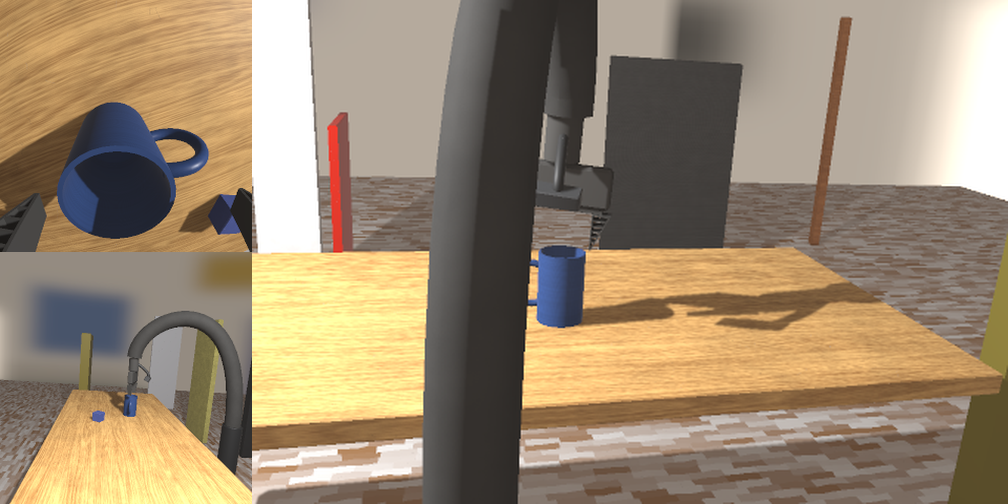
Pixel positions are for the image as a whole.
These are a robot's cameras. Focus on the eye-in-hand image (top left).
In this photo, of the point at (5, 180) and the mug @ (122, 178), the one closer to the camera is the mug @ (122, 178).
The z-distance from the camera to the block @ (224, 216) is 0.21 m.
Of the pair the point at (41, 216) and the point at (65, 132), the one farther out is the point at (65, 132).
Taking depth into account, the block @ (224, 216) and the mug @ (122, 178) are 0.15 m apart.
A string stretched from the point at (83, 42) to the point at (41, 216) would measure 0.15 m.
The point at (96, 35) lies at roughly 0.16 m from the camera.
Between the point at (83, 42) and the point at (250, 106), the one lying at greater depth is the point at (250, 106).
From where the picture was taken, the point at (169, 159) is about 0.21 m away.
